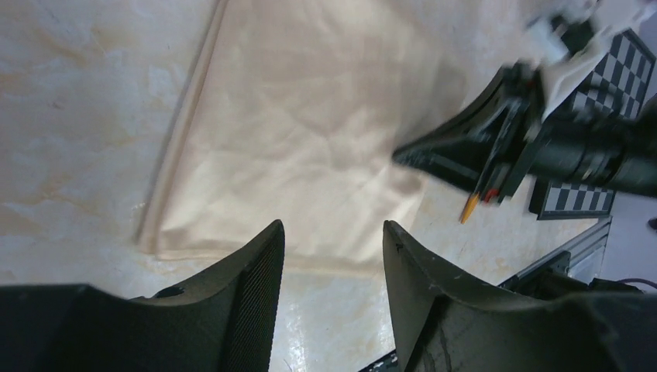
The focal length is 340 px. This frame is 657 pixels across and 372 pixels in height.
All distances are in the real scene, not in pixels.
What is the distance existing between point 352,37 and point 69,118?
20.3cm

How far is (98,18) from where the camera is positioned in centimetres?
18.1

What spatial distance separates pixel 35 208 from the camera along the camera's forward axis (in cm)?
18.4

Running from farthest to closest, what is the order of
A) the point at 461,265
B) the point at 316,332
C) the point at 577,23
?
the point at 461,265, the point at 316,332, the point at 577,23

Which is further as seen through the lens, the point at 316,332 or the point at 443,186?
the point at 443,186

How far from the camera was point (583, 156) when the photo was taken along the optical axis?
0.783ft

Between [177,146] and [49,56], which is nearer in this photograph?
[49,56]

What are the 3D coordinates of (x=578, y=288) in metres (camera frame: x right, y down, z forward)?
(0.400, 0.168, 0.541)

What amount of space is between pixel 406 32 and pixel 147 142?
0.235m

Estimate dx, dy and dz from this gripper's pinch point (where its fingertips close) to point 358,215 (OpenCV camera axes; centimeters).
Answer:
(2.3, 0.9, 17.3)

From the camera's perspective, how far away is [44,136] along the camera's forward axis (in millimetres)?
180

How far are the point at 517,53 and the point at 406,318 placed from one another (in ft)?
1.389

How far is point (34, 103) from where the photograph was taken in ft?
0.573

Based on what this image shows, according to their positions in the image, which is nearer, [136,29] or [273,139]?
[136,29]

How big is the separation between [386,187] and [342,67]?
0.410 feet

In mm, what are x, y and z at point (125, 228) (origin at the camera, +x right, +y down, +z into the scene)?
(-133, 27, 212)

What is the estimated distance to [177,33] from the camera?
0.204 m

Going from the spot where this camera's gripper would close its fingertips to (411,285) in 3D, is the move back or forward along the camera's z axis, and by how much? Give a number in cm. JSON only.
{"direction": "back", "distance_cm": 5.7}

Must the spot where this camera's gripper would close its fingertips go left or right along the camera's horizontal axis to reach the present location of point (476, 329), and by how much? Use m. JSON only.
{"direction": "right", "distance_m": 0.022}

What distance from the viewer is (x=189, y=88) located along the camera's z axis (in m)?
0.214

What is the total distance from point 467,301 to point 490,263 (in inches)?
19.08

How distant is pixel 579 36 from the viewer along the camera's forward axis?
0.201 m

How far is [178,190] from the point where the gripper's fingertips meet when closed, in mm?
130

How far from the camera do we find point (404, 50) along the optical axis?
0.307 meters

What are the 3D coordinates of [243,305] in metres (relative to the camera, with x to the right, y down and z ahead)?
(-0.022, 0.030, 0.082)

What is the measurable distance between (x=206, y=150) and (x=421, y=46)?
0.221 metres

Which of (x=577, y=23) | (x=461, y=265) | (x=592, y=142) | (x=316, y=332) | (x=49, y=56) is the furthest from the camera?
(x=461, y=265)
